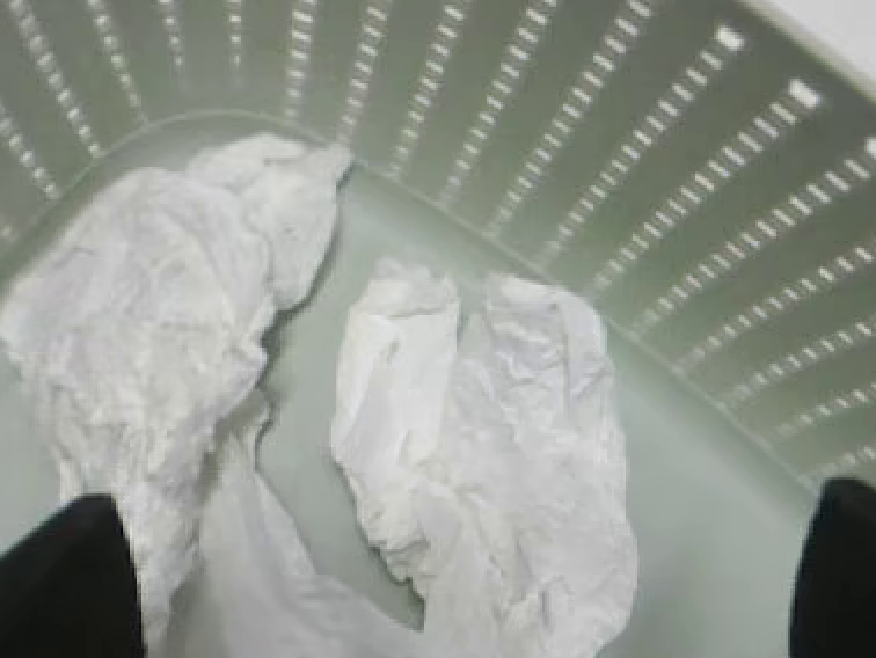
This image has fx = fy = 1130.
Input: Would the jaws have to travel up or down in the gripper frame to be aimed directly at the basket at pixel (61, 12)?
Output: Up.
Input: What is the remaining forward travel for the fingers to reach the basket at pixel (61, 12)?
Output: About 7.2 centimeters.
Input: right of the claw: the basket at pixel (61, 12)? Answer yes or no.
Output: No.
